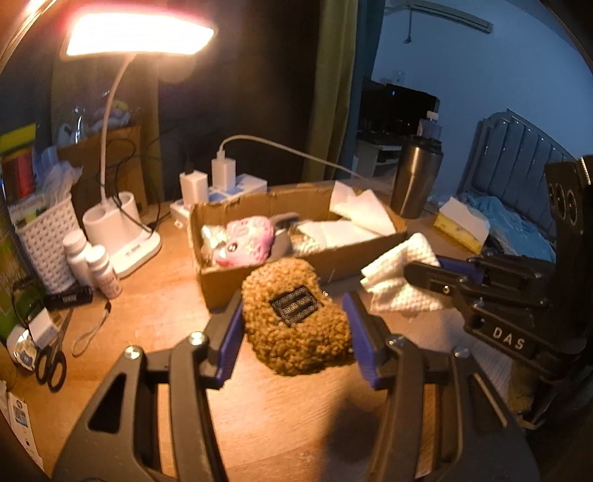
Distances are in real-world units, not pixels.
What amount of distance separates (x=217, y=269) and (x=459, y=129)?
2.21m

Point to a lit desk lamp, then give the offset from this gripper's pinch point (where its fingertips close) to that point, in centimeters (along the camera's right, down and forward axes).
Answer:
(122, 237), offset (-24.8, -3.7, 12.9)

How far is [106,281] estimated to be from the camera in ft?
0.64

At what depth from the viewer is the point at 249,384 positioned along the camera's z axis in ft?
0.55

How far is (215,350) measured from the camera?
6.9 cm

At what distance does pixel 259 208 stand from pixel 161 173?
30.1 cm

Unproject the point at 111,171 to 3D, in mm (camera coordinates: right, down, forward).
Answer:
(-282, -105, 251)

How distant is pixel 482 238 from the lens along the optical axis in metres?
0.33

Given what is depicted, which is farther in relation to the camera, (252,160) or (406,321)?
(252,160)

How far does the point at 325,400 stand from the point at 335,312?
0.12 meters

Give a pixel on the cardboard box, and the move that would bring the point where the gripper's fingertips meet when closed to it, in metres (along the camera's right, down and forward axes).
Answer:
(217,285), offset (-0.072, 0.008, 0.070)

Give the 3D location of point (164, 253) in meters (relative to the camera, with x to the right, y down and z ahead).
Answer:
(-0.189, 0.020, 0.289)

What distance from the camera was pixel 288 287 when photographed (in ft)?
0.36

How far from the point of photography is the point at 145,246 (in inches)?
10.94

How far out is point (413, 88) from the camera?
1463 mm

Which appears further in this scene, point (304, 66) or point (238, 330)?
point (304, 66)

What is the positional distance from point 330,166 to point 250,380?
100.3cm

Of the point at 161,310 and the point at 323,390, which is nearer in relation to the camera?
the point at 323,390

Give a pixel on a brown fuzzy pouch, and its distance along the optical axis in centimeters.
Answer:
(293, 334), 9.1 centimeters

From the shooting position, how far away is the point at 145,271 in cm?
25.5

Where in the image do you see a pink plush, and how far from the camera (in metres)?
(248, 237), 0.224 metres
